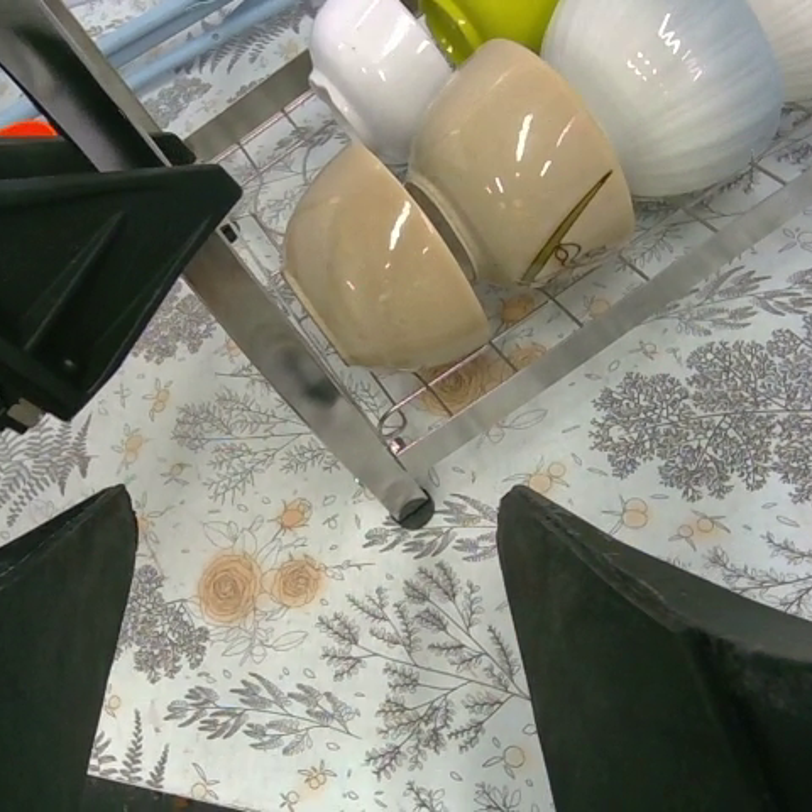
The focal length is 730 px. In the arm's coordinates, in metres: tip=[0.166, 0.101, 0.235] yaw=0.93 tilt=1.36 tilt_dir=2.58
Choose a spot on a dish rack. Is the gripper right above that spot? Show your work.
Dish rack: at (383, 447)
Going straight down, the gripper lands at: (503, 663)
Error right in the image ≈ -0.030 m
Error up in the image ≈ 0.082 m
Image right, in the arm's axes = (cos(yaw), sin(yaw)) = (cos(0.93), sin(0.93)) = (0.598, 0.802)
Image up, in the arm's axes = (-sin(yaw), cos(yaw)) = (-0.802, 0.598)
Move = error right * image right + error up * image up = -0.030 * (0.598, 0.802) + 0.082 * (-0.802, 0.598) = (-0.084, 0.025) m
Target = tip + move = (0.166, 0.101) + (-0.084, 0.025) = (0.082, 0.126) m
Distance to move = sqrt((-0.084)^2 + 0.025^2) = 0.088 m
Lined up (within 0.02 m)? 0.088 >= 0.02, so no
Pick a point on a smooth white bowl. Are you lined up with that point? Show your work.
Smooth white bowl: at (667, 63)
Going straight down, the gripper lands at: (503, 663)
Error right in the image ≈ 0.111 m
Error up in the image ≈ 0.208 m
Image right, in the arm's axes = (cos(yaw), sin(yaw)) = (cos(0.93), sin(0.93)) = (0.598, 0.802)
Image up, in the arm's axes = (-sin(yaw), cos(yaw)) = (-0.802, 0.598)
Move = error right * image right + error up * image up = 0.111 * (0.598, 0.802) + 0.208 * (-0.802, 0.598) = (-0.100, 0.213) m
Target = tip + move = (0.166, 0.101) + (-0.100, 0.213) = (0.066, 0.314) m
Distance to move = sqrt((-0.100)^2 + 0.213^2) = 0.235 m
Lined up (within 0.02 m)? 0.235 >= 0.02, so no
